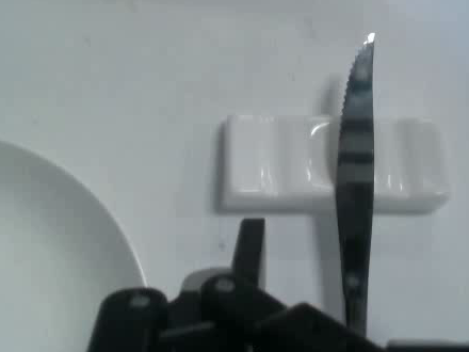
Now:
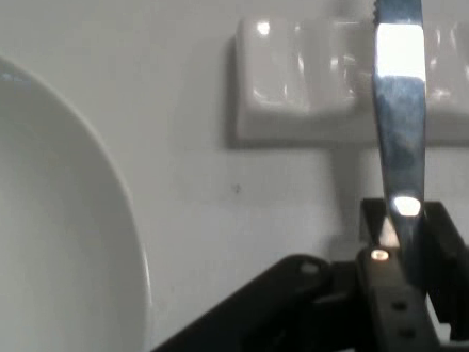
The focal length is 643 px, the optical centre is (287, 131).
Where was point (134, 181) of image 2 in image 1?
[145, 240]
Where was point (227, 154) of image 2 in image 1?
[216, 217]
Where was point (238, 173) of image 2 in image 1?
[224, 233]
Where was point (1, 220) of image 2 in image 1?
[48, 271]
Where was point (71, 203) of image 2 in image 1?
[100, 261]
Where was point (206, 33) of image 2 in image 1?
[203, 117]
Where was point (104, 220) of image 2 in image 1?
[124, 277]
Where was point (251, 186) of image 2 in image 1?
[233, 244]
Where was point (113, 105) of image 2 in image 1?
[130, 178]
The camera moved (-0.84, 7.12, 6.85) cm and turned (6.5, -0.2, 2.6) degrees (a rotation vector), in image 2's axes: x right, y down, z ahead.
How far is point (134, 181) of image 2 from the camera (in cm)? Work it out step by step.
Match in image 1: (145, 240)
Lens distortion: small
Corrected for the turn = (145, 240) rotated by (-6.5, 0.2, -2.6) degrees = (150, 323)
Shift in y = 323 - 181 = 142 px
Pixels from centre = 323 - 131 = 192 px
Depth = (focal length * move down - pixels from centre * move ahead) / shift = (643 * 7.12 - 192 * 6.85) / 142 = (4578.16 - 1315.2) / 142 = 3262.96 / 142 = 23.0 cm
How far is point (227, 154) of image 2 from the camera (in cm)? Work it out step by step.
Match in image 1: (216, 217)
Lens distortion: small
Corrected for the turn = (216, 217) rotated by (-6.5, 0.2, -2.6) degrees = (222, 296)
Shift in y = 296 - 154 = 142 px
Pixels from centre = 296 - 131 = 165 px
Depth = (focal length * move down - pixels from centre * move ahead) / shift = (643 * 7.12 - 165 * 6.85) / 142 = (4578.16 - 1130.25) / 142 = 3447.91 / 142 = 24.3 cm
